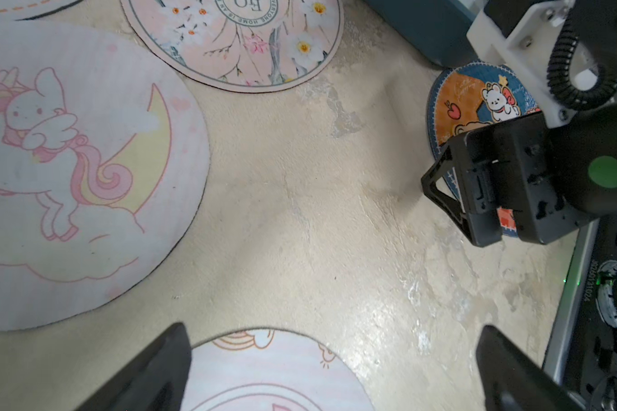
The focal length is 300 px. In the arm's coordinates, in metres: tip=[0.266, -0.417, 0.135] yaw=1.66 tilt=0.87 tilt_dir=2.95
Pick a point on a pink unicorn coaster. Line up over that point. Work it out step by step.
Pink unicorn coaster: at (64, 134)
Going straight down, the gripper lands at: (287, 315)
Gap right in the picture ≈ -0.141 m
Gap up in the picture ≈ 0.097 m
Picture right, in the arm's axes = (cos(yaw), sin(yaw)) = (cos(1.66), sin(1.66)) = (-0.089, 0.996)
Picture up, in the arm's axes = (-sin(yaw), cos(yaw)) = (-0.996, -0.089)
Move = gap right × picture right + gap up × picture up = -0.141 × (-0.089, 0.996) + 0.097 × (-0.996, -0.089) = (-0.084, -0.149) m
Goal = tip + move = (0.266, -0.417) + (-0.084, -0.149) = (0.182, -0.566) m
Distance to move = √((-0.084)² + (-0.149)²) = 0.171 m
Lined up to begin with (within 0.02 m)? 0.171 ≥ 0.02, so no
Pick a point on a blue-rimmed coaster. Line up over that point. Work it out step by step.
Blue-rimmed coaster: at (480, 95)
Going straight down, the gripper lands at: (287, 315)
Gap right in the picture ≈ 0.187 m
Gap up in the picture ≈ 0.190 m
Picture right, in the arm's axes = (cos(yaw), sin(yaw)) = (cos(1.66), sin(1.66)) = (-0.089, 0.996)
Picture up, in the arm's axes = (-sin(yaw), cos(yaw)) = (-0.996, -0.089)
Move = gap right × picture right + gap up × picture up = 0.187 × (-0.089, 0.996) + 0.190 × (-0.996, -0.089) = (-0.206, 0.169) m
Goal = tip + move = (0.266, -0.417) + (-0.206, 0.169) = (0.060, -0.248) m
Distance to move = √((-0.206)² + 0.169²) = 0.266 m
Lined up to begin with (within 0.02 m)? 0.266 ≥ 0.02, so no
